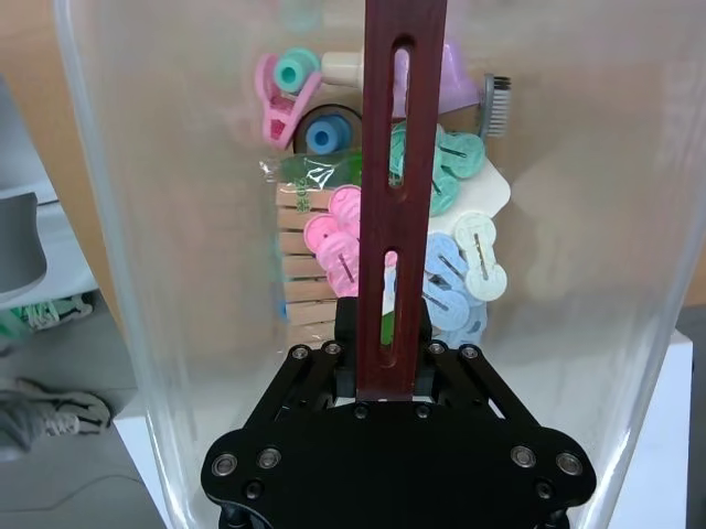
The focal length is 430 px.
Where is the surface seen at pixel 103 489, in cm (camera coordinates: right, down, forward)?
(-64.3, 58.4, 111.1)

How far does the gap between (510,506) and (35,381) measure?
4.075ft

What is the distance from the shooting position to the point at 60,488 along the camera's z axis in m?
1.130

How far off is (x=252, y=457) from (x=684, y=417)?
0.401 metres

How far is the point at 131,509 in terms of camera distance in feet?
3.706

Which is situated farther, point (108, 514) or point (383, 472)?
point (108, 514)

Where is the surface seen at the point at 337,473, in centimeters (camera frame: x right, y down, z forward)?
(-0.3, 5.1, 10.5)

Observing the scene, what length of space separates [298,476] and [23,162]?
0.533 meters

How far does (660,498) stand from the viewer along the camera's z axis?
38.5 cm

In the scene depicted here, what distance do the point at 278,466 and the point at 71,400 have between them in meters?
1.109

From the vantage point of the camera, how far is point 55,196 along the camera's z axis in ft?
1.642

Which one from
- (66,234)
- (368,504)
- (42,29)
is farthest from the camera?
(66,234)

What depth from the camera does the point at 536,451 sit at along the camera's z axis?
10.9 centimetres

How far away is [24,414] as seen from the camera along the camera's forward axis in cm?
100.2

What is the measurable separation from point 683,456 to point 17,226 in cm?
61.7

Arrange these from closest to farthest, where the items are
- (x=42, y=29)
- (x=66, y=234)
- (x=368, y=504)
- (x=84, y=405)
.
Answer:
(x=368, y=504), (x=42, y=29), (x=66, y=234), (x=84, y=405)

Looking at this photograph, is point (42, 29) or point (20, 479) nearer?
point (42, 29)

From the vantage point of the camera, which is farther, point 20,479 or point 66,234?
point 20,479

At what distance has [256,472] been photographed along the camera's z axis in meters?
0.105

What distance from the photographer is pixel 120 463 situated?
1.069 m

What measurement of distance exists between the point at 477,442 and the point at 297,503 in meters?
0.048

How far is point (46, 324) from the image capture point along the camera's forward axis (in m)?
0.966

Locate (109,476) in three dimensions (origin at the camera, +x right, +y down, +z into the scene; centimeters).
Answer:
(-61.5, 54.0, 109.2)
